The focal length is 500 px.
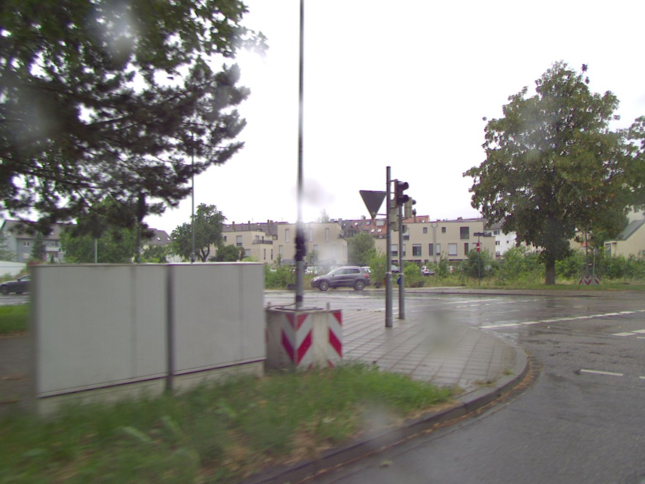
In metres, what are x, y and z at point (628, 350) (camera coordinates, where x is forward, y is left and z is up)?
(8.13, -4.95, -1.70)

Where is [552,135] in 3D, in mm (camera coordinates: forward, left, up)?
(29446, -13419, 5943)

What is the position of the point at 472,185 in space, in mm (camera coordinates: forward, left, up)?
(30681, -9162, 3275)

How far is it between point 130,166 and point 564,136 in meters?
25.7

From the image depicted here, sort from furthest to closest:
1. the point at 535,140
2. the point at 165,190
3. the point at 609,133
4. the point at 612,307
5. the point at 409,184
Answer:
the point at 535,140 > the point at 609,133 > the point at 612,307 > the point at 165,190 > the point at 409,184

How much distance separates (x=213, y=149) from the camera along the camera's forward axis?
12.8 m

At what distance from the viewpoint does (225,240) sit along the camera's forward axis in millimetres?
5283

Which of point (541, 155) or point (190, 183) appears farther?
point (541, 155)

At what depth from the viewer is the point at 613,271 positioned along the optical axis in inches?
1969

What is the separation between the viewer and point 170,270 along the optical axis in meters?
4.98

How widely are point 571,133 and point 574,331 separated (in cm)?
2250

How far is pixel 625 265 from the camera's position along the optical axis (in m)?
48.1

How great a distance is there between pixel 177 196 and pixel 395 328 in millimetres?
6010

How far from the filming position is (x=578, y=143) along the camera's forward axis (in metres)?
27.0

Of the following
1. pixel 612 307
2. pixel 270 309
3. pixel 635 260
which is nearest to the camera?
pixel 270 309

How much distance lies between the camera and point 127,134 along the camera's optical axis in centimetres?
949

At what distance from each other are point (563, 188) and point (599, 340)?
19.8m

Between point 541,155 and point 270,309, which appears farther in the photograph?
point 541,155

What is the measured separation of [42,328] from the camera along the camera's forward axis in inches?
160

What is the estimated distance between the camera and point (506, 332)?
34.0ft

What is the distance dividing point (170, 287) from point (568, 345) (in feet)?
22.6

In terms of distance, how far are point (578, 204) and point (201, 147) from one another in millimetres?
21979

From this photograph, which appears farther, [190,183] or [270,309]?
[190,183]
